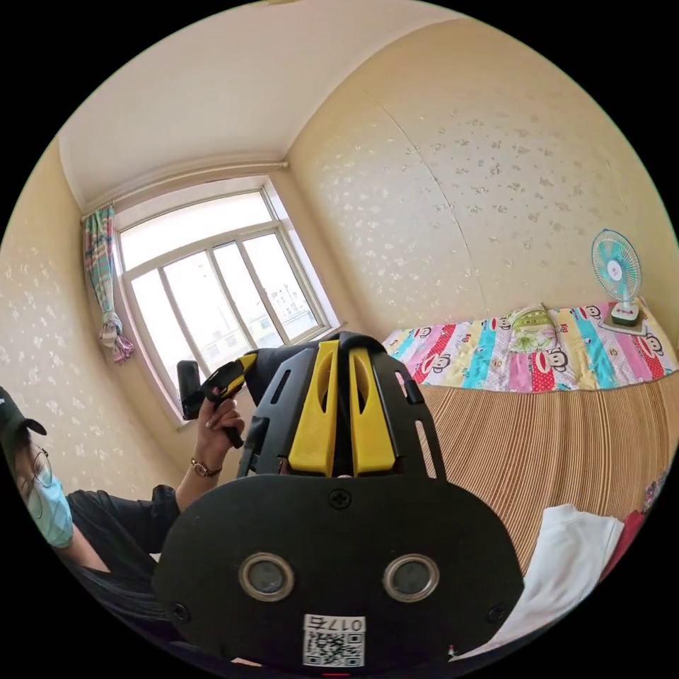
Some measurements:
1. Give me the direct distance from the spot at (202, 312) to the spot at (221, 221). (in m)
0.98 meters
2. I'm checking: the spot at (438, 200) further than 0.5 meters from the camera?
yes
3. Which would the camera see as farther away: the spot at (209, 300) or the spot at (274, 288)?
the spot at (274, 288)
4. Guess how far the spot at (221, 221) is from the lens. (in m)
1.56 meters
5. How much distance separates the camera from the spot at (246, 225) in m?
1.71 meters
